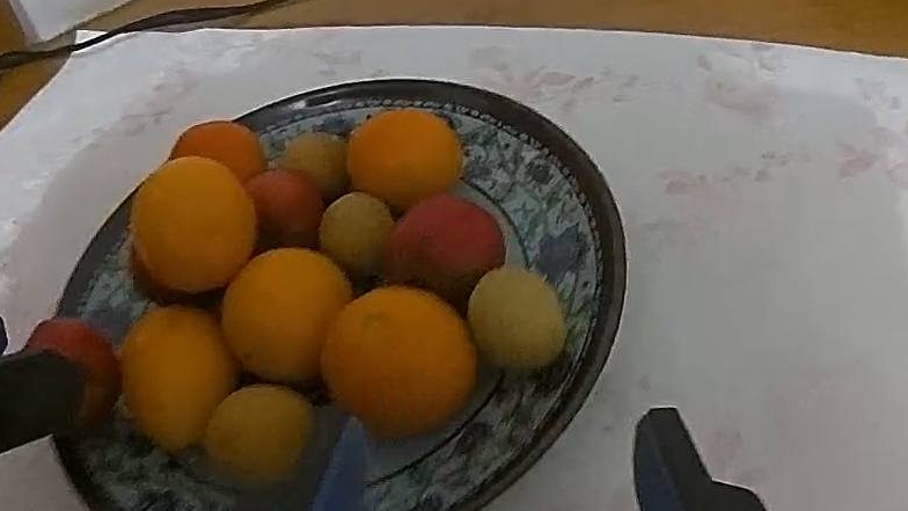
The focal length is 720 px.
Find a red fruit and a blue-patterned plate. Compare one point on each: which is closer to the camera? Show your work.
Red fruit: pixel (446, 241), depth: about 17.5 cm
Blue-patterned plate: pixel (524, 168), depth: about 22.0 cm
Depths: 17.5 < 22.0
Answer: red fruit
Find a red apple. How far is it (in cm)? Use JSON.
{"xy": [292, 204], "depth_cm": 19.6}
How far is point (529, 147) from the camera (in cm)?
22.2
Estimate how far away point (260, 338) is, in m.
0.167
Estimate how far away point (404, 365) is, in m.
0.153
